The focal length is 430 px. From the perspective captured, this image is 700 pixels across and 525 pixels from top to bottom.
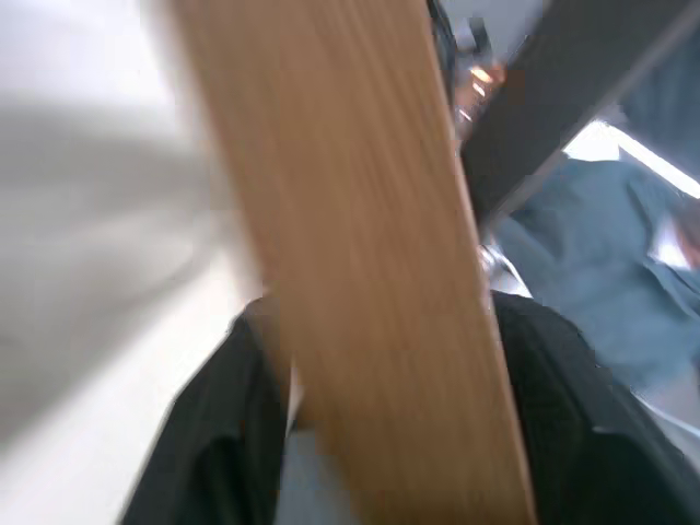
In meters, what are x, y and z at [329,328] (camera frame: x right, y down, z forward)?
(-0.003, 0.011, 0.071)

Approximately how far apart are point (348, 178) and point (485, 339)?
3.1 centimetres

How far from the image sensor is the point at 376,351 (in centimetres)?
6.9

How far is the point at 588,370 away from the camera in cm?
6.4

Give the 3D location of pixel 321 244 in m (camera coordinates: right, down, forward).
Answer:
(-0.005, -0.003, 0.068)

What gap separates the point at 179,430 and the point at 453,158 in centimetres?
5.9

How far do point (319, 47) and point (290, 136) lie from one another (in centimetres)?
1.4

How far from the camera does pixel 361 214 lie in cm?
6.6

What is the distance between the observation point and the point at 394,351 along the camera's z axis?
0.224ft

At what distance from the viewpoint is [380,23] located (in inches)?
2.39

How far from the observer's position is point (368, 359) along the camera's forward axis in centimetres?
7.0

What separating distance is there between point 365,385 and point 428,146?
3.9cm

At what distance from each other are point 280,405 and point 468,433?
3.3 cm

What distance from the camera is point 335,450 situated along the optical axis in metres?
0.08

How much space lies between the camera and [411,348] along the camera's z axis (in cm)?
6.7

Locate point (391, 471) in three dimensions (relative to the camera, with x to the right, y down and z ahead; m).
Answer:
(0.007, 0.035, 0.073)

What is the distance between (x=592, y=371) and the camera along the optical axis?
0.06 meters

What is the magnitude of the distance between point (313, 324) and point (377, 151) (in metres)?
0.03
